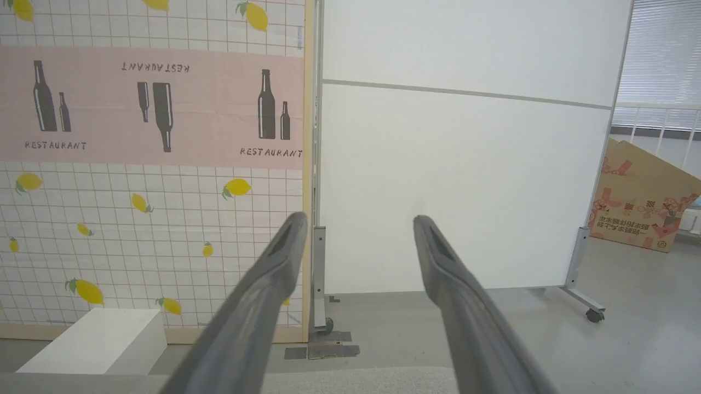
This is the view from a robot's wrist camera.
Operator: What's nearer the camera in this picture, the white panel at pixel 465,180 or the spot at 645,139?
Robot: the white panel at pixel 465,180
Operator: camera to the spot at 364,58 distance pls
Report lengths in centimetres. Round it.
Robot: 90 cm
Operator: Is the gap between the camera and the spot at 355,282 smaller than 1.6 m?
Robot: yes
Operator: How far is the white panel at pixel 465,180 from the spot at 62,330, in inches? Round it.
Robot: 59 in
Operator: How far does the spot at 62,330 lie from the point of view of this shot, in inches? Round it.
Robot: 33 in
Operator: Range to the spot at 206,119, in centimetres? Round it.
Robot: 74 cm
